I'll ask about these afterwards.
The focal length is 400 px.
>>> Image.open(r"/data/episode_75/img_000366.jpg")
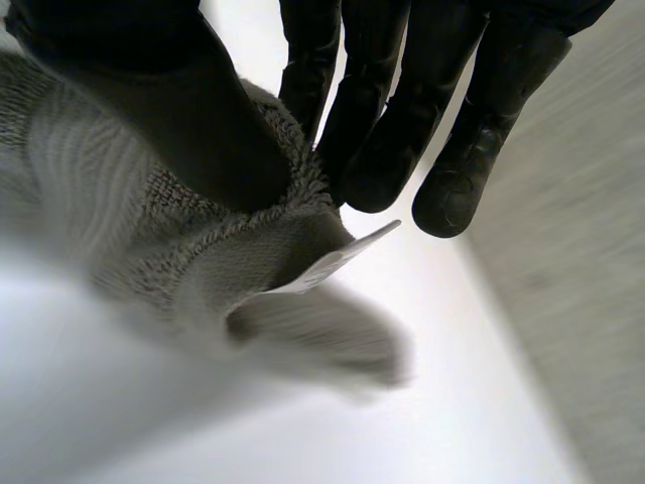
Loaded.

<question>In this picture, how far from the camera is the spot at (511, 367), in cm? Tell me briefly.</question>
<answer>55.2 cm, roughly.</answer>
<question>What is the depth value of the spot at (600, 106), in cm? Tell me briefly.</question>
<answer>51.7 cm or so.</answer>
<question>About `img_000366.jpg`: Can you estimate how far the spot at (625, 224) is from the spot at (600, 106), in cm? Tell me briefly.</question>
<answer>Estimated: 15.9 cm.</answer>
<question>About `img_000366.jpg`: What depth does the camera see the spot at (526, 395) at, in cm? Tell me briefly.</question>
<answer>It's about 53.9 cm away.</answer>
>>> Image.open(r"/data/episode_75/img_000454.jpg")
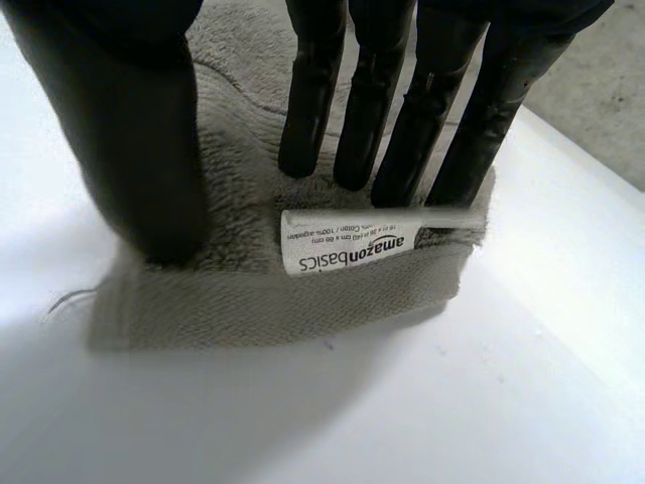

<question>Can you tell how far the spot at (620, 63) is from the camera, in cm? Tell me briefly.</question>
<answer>55.0 cm from the camera.</answer>
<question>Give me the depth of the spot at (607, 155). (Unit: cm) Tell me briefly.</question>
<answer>It's about 58.2 cm away.</answer>
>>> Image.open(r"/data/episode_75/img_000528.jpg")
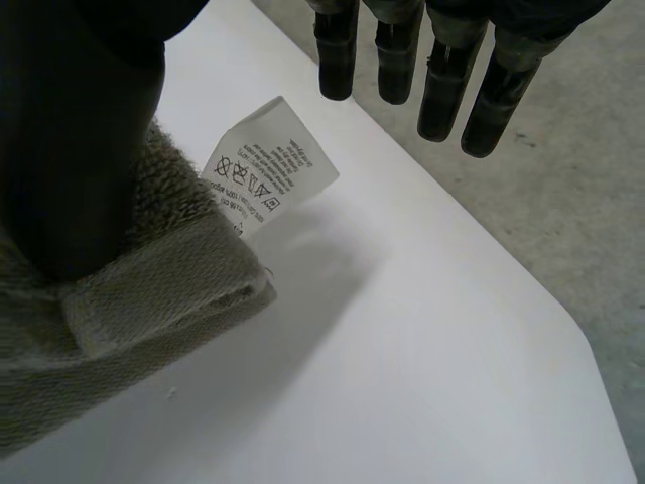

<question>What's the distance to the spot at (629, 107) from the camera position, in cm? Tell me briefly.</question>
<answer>I'd estimate 42.6 cm.</answer>
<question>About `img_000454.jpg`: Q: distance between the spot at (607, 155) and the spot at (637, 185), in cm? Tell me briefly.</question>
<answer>About 5.9 cm apart.</answer>
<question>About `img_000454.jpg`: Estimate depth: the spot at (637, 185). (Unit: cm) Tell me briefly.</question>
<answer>It's 56.7 cm away.</answer>
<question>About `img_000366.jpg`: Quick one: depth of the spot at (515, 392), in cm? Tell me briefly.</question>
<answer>Close to 51.9 cm.</answer>
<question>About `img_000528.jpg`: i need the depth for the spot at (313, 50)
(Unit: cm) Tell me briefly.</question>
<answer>Its depth is about 53.7 cm.</answer>
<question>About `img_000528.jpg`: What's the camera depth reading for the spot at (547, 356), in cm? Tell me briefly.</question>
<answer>The depth is 37.0 cm.</answer>
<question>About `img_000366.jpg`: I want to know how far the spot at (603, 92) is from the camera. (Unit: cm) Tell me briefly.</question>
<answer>Depth: 51.6 cm.</answer>
